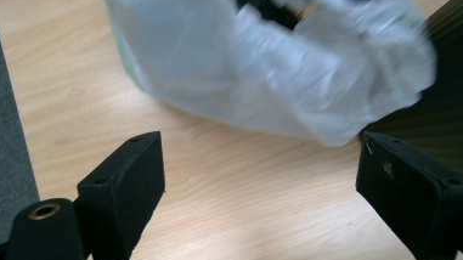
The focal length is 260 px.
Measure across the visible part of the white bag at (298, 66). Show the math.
Real size ≈ 26.6 cm
Endpoints: (125, 66), (435, 66)
Size in the image = 435 − 125 = 310 px
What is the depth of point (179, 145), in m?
0.339
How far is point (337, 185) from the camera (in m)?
0.337
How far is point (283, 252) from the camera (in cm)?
33.0
